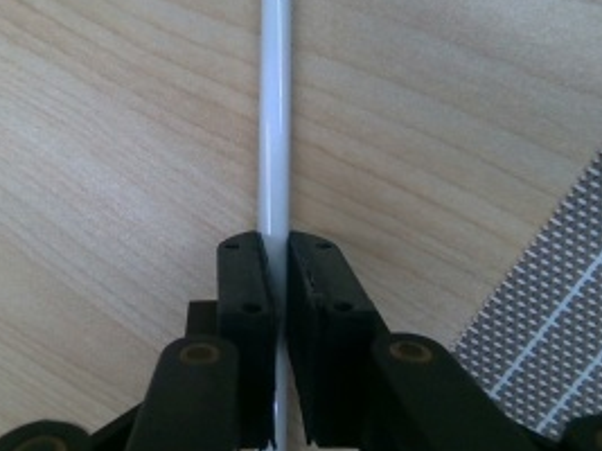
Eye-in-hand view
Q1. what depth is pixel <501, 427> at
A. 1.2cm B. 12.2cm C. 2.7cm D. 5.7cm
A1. D. 5.7cm

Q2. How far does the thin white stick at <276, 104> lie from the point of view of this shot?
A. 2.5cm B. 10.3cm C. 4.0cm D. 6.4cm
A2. B. 10.3cm

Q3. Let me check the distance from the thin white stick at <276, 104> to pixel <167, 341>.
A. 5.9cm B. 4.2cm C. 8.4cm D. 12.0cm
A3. A. 5.9cm

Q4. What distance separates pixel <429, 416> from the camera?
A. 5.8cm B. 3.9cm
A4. A. 5.8cm

